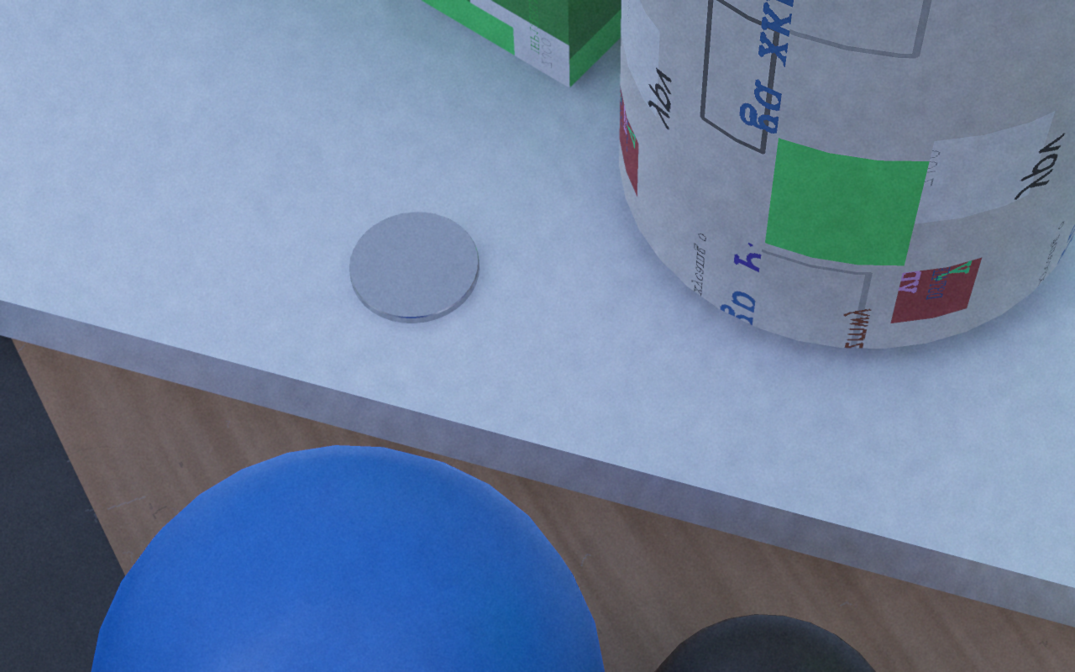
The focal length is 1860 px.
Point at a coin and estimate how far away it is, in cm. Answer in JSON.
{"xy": [414, 267], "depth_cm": 32.9}
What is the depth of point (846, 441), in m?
0.310
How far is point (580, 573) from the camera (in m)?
0.312
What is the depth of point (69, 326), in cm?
33.0
